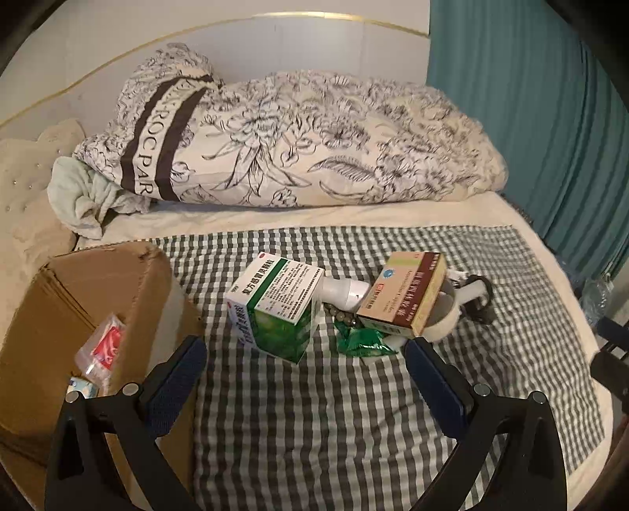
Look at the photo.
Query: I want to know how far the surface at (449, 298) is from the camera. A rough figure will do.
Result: Close to 9 inches.
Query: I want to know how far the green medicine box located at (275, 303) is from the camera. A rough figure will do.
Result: Close to 9 inches.
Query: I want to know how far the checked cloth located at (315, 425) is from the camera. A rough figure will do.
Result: Close to 8 inches.
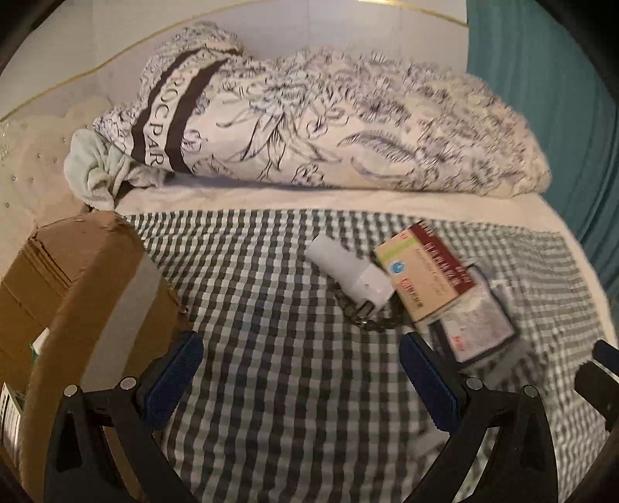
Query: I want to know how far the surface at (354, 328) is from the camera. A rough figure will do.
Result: Close to 9 inches.
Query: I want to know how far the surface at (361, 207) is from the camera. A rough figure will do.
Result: Close to 14 inches.
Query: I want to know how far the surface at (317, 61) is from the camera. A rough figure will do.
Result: Close to 15 inches.
